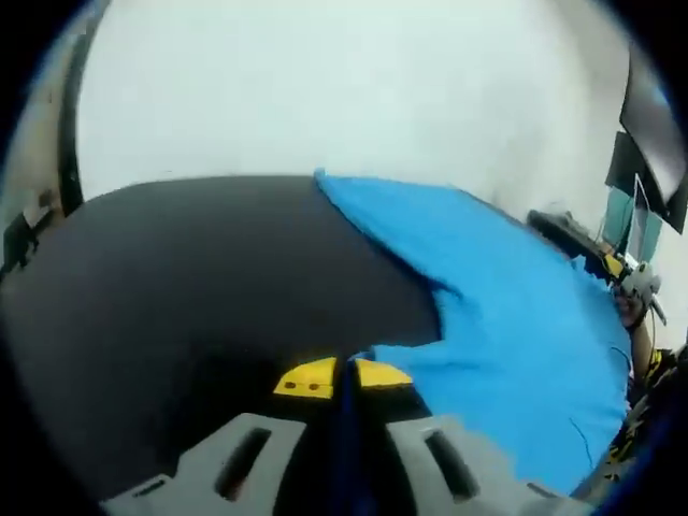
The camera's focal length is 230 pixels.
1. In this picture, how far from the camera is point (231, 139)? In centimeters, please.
39.9
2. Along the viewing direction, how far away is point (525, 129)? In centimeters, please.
66.0
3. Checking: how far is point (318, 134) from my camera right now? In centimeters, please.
47.1
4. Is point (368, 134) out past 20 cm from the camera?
Yep
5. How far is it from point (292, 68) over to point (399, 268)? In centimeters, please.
47.2
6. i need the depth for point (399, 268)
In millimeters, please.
220
